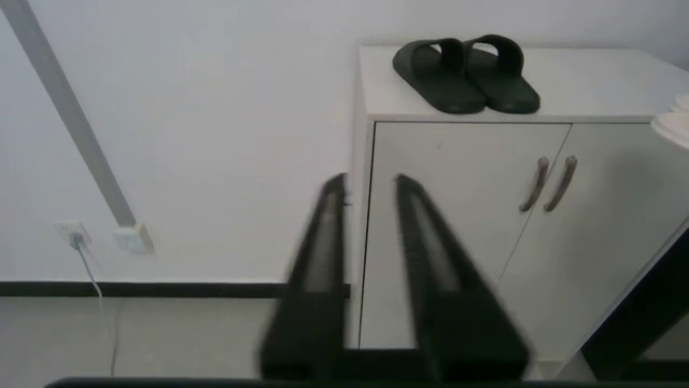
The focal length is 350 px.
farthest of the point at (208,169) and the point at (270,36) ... the point at (208,169)
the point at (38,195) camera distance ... 68 centimetres
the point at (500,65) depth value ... 42 centimetres
